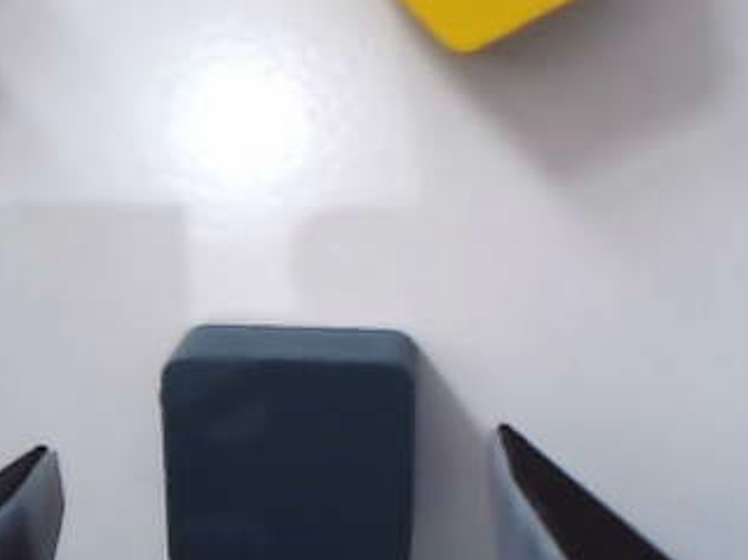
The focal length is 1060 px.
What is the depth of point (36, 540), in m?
0.126
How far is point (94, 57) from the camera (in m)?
0.137
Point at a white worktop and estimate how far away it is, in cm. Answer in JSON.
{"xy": [245, 111], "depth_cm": 13.7}
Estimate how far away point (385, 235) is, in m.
0.139
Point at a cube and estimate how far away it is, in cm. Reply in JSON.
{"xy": [287, 448], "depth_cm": 13.5}
